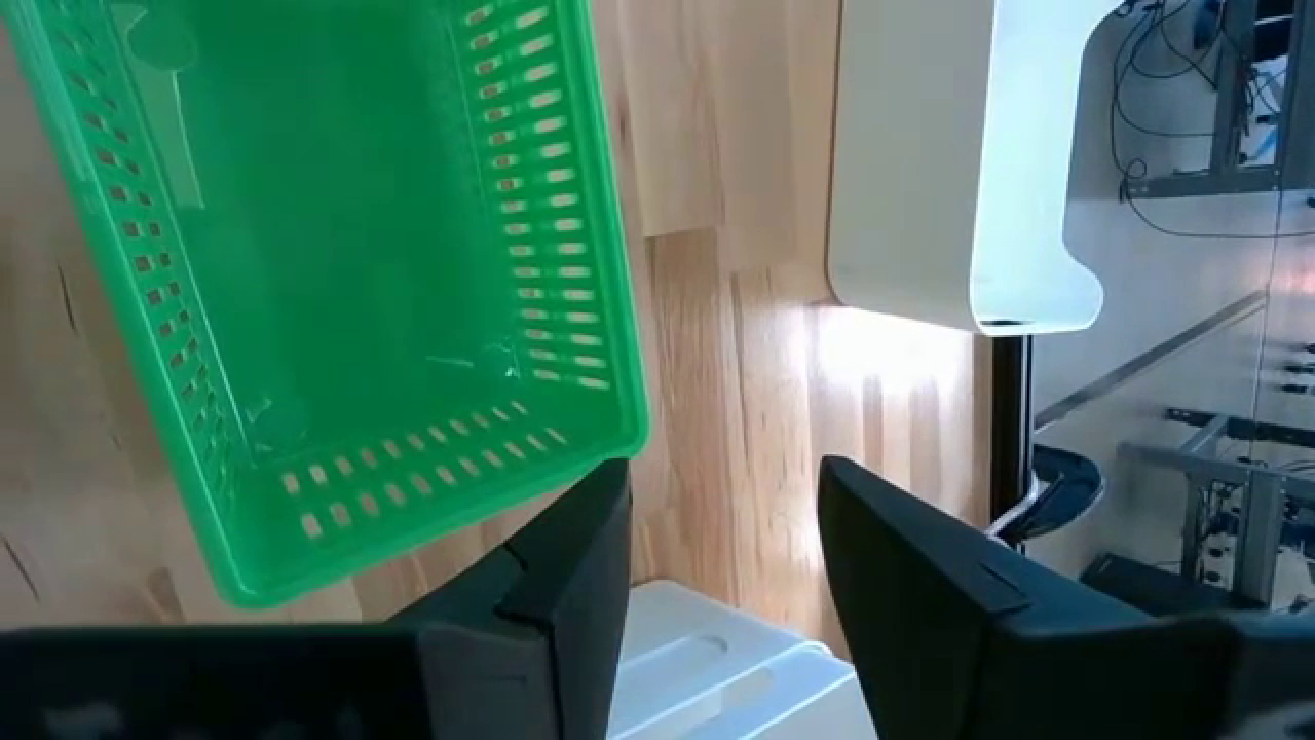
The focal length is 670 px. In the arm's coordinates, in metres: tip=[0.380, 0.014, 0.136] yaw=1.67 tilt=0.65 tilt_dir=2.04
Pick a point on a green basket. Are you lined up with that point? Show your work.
Green basket: pixel (352, 270)
Where the gripper would land if lowered straight down: (452, 377)
Error right in the picture ≈ -0.031 m
Error up in the picture ≈ 0.036 m
Picture right, in the arm's axes = (cos(yaw), sin(yaw)) = (cos(1.67), sin(1.67)) = (-0.099, 0.995)
Picture up, in the arm's axes = (-sin(yaw), cos(yaw)) = (-0.995, -0.099)
Move = error right × picture right + error up × picture up = -0.031 × (-0.099, 0.995) + 0.036 × (-0.995, -0.099) = (-0.033, -0.034) m
New position = tip + move = (0.380, 0.014) + (-0.033, -0.034) = (0.347, -0.020) m
Distance to move = √((-0.033)² + (-0.034)²) = 0.047 m
Lined up (within 0.02 m)? 0.047 ≥ 0.02, so no
